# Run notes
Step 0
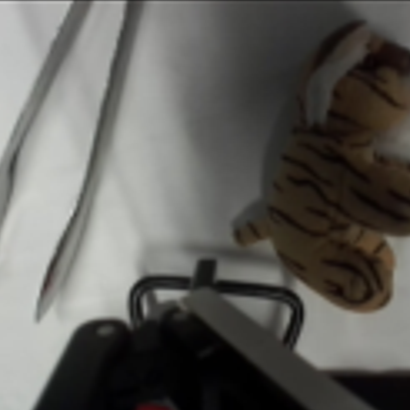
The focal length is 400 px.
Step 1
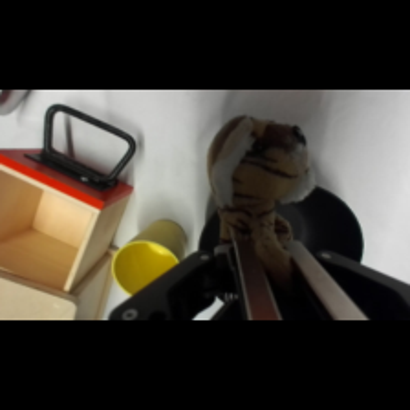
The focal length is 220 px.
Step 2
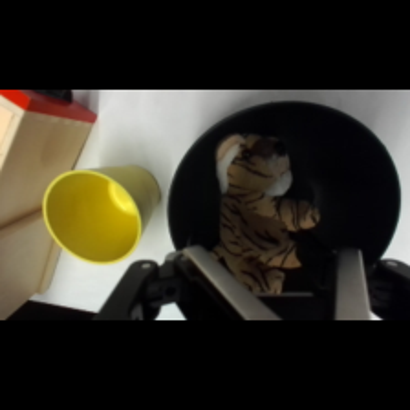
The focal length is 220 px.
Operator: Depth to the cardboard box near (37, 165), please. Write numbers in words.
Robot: One hundred eighty-seven millimetres.
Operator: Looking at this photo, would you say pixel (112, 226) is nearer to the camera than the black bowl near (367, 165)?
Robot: No.
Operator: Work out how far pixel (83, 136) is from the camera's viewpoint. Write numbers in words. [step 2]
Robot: Two hundred twenty-two millimetres.
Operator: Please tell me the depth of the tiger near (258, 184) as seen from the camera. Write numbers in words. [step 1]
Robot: One hundred six millimetres.
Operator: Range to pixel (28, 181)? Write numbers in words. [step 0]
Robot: Two hundred sixty-nine millimetres.
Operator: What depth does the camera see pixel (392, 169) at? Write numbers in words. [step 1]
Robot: Two hundred sixty-six millimetres.
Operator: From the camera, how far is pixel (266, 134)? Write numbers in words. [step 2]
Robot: One hundred ninety-seven millimetres.
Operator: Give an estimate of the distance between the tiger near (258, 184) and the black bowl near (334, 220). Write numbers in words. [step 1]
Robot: One hundred ninety-four millimetres.
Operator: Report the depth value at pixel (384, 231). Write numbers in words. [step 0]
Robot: One hundred seventy-one millimetres.
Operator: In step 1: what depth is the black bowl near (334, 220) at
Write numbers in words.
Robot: Two hundred fifty-five millimetres.
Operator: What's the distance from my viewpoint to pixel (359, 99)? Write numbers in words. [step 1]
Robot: Two hundred forty-five millimetres.
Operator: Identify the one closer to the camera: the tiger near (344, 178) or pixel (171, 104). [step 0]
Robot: The tiger near (344, 178).
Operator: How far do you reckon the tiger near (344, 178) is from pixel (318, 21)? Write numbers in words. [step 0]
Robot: One hundred millimetres.
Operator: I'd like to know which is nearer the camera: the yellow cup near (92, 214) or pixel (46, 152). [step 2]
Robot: Pixel (46, 152).
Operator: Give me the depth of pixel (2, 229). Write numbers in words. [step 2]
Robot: One hundred eighty-six millimetres.
